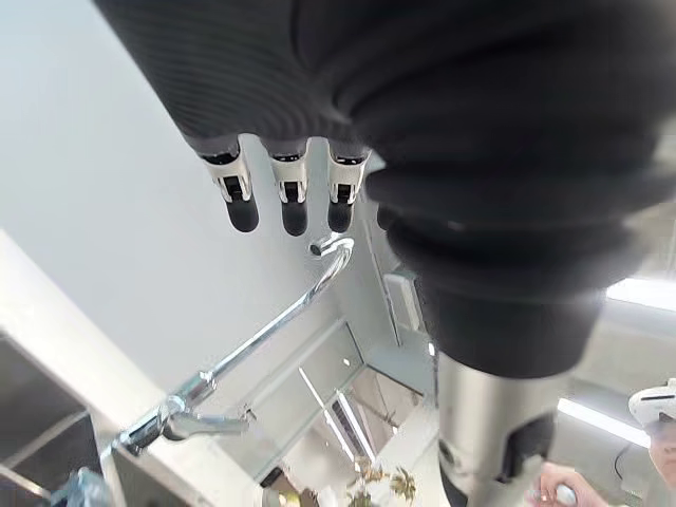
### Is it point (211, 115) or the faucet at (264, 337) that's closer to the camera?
Point (211, 115).

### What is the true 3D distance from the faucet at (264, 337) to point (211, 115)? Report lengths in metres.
0.459 m.

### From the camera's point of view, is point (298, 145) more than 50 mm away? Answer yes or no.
Yes.

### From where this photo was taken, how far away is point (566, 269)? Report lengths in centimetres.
5.7 cm.

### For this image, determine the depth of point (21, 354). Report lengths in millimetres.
369 mm.

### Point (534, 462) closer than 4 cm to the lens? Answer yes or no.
No.

